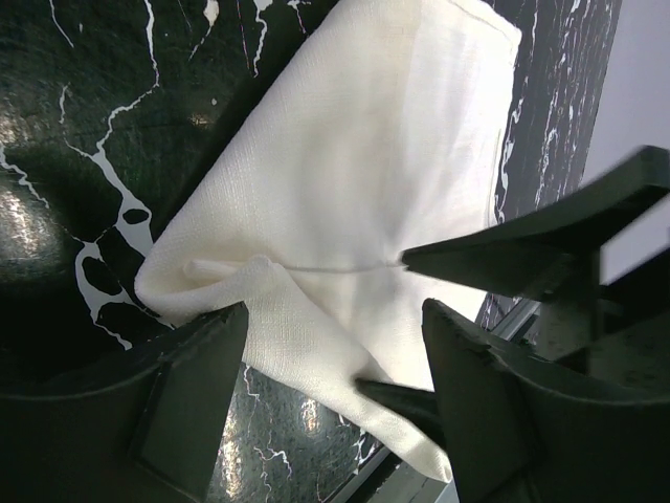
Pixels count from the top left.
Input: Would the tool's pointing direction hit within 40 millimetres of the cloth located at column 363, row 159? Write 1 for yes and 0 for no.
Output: 1
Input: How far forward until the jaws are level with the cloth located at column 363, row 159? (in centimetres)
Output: 8
